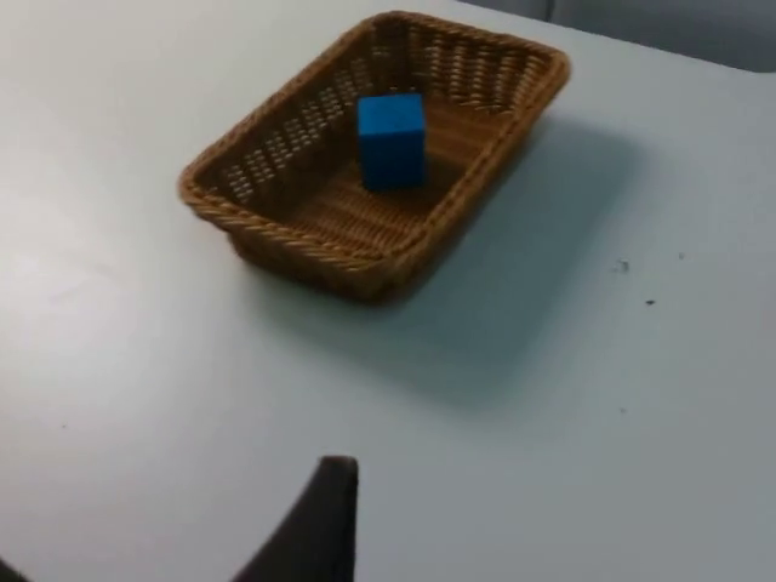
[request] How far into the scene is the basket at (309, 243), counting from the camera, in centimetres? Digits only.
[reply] 46.5
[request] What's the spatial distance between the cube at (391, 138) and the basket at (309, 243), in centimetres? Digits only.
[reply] 12.9
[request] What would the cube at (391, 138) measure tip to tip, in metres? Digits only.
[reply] 0.072
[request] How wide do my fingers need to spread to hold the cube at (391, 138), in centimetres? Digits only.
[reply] 5.0
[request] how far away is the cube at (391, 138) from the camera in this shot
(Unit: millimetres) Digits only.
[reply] 547
